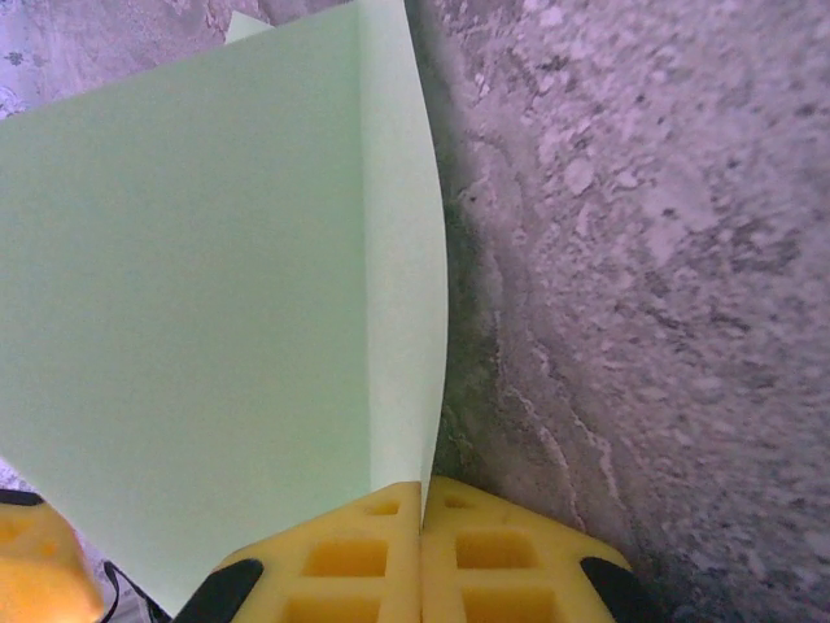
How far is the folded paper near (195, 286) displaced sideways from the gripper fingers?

left: 36 mm

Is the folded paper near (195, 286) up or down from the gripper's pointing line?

up

